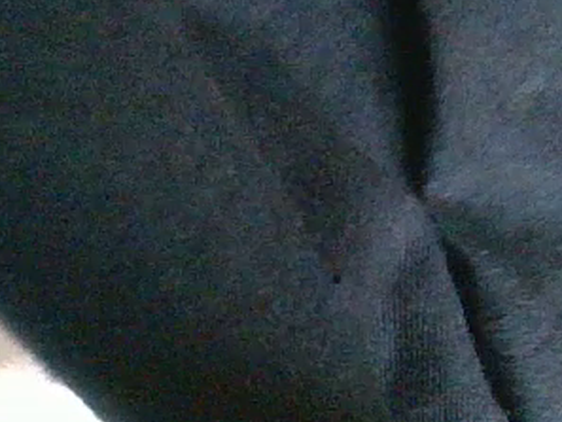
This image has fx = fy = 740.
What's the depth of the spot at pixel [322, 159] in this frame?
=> 10.5 cm.
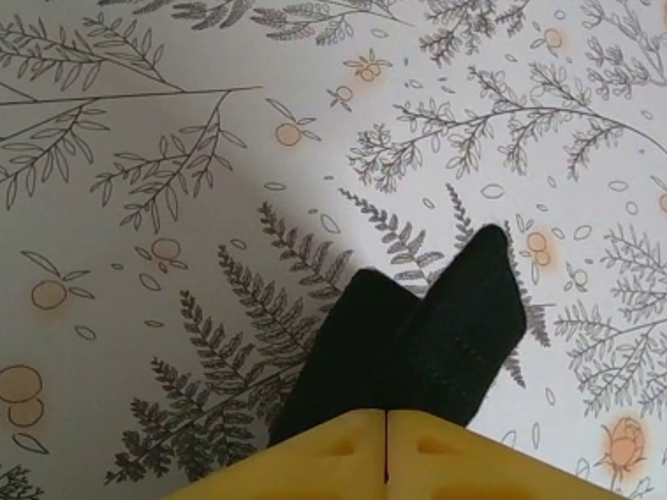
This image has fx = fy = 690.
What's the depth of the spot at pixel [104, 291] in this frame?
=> 19.9 cm.
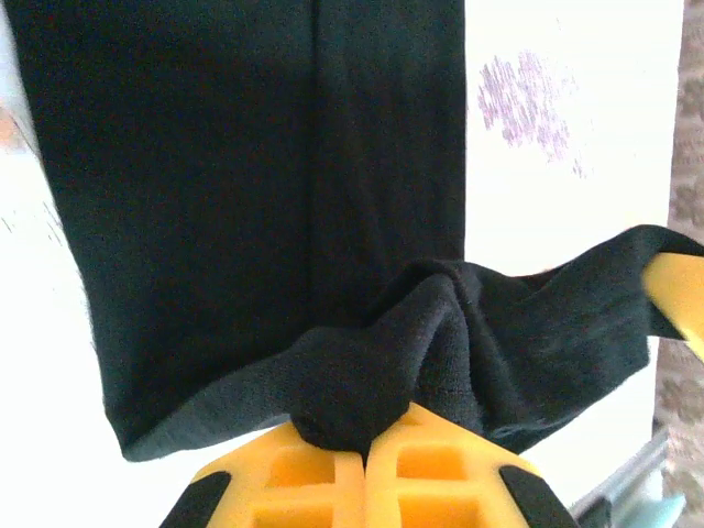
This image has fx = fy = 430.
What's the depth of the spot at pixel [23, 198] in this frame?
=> 15.3 cm.
